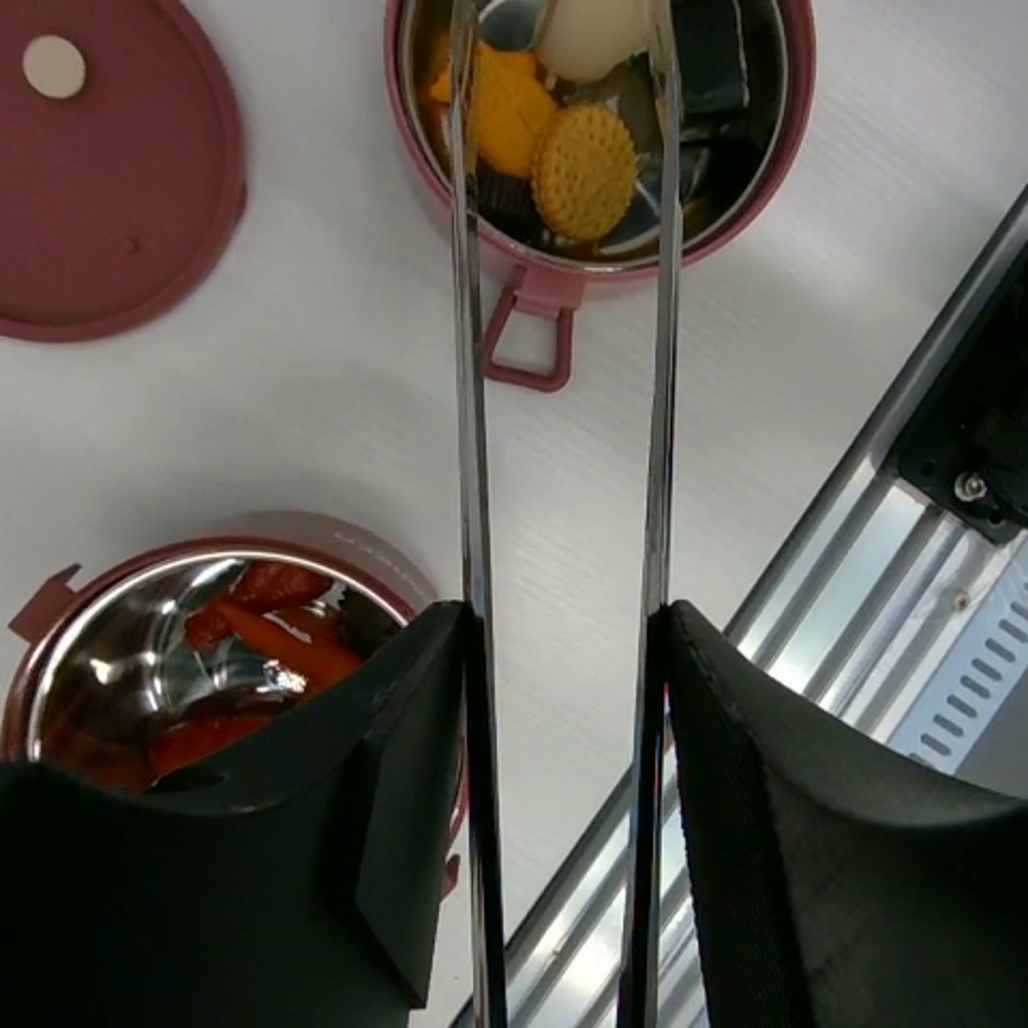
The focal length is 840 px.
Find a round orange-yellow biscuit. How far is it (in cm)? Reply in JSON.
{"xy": [583, 159], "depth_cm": 30.8}
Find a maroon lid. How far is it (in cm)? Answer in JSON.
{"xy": [52, 219], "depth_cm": 31.5}
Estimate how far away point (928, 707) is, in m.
0.392
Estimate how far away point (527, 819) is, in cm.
37.7
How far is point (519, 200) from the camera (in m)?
0.313
